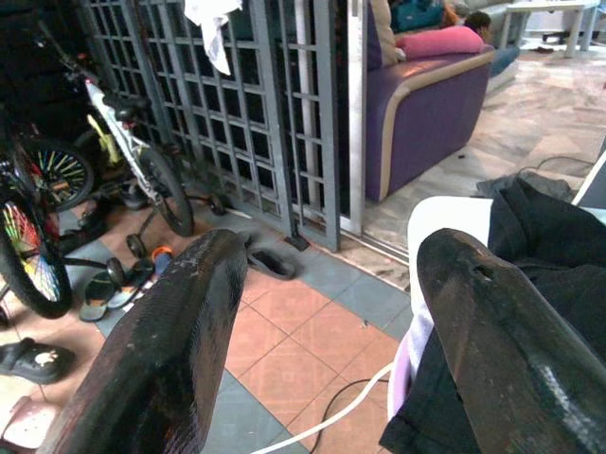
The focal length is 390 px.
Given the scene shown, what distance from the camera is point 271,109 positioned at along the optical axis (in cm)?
115.1

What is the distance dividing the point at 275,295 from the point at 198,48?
2.921ft

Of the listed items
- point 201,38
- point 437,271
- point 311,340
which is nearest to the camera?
point 437,271

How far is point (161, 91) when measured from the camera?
158.1 centimetres

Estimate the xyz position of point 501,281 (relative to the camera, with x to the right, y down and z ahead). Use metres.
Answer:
(0.036, 0.010, 0.070)

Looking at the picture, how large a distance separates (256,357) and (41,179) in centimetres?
122.5

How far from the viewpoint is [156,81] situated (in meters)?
1.56

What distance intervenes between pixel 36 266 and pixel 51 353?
0.916 ft

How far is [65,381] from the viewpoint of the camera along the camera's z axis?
100.8cm

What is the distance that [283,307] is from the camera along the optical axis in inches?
45.01

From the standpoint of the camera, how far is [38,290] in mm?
1110

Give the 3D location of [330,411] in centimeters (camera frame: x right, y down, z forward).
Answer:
(5.5, 43.2, 88.7)

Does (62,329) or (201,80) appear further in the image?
(201,80)

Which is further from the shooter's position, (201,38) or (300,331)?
(201,38)

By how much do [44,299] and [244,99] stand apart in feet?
2.81

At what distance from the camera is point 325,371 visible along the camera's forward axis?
38.04 inches

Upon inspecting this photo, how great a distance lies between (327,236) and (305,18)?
654 mm

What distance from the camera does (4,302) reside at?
1257mm

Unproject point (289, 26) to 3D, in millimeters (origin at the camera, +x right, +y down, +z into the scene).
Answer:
(-49, -551, 1057)

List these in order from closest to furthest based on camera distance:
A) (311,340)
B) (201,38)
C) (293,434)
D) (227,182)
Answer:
(293,434), (311,340), (201,38), (227,182)

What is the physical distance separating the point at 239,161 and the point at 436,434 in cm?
128.8

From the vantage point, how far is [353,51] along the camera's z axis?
3.482 feet
